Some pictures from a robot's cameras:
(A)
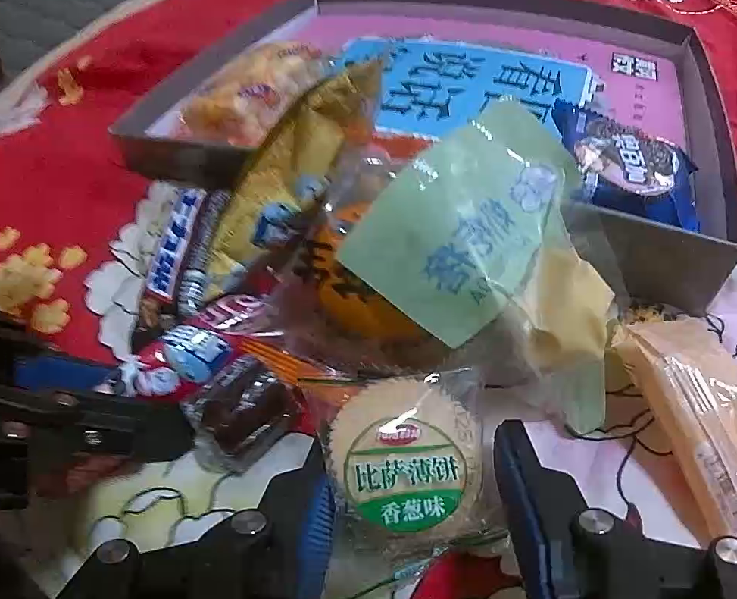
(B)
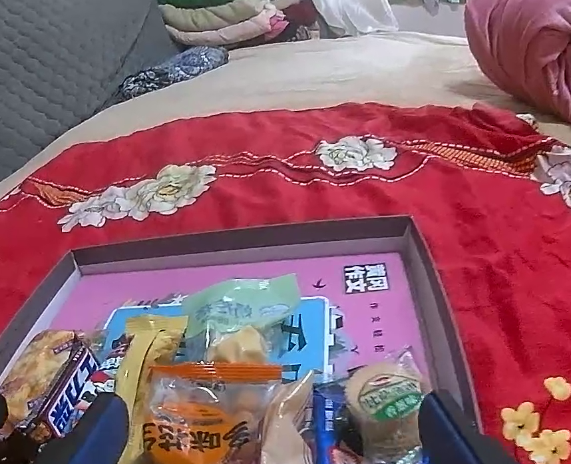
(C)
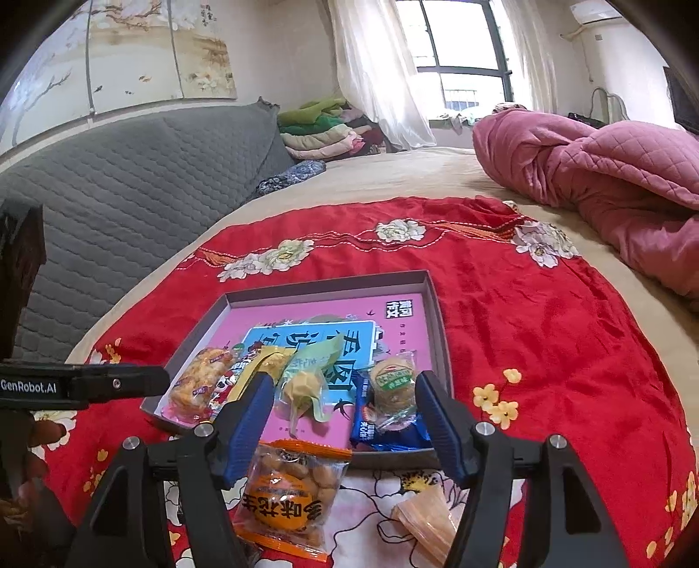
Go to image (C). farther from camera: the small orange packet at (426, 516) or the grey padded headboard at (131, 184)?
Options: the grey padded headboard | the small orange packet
the grey padded headboard
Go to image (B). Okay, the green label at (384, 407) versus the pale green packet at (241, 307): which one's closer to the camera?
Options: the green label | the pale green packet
the green label
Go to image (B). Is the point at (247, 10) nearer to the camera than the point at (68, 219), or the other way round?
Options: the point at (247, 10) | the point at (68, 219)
the point at (68, 219)
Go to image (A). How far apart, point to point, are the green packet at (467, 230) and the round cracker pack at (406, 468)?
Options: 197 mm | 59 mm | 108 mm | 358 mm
59 mm
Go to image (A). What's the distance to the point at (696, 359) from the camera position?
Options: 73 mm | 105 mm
105 mm
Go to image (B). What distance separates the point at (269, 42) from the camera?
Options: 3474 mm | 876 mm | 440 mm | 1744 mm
1744 mm
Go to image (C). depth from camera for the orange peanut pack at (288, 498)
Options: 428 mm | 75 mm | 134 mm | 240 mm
134 mm
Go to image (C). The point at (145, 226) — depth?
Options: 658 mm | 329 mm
658 mm
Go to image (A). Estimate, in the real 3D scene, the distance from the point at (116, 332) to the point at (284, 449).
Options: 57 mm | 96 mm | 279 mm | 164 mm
96 mm
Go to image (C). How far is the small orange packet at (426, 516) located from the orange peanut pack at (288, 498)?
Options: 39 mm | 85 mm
85 mm
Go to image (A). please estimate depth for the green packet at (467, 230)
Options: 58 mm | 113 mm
113 mm
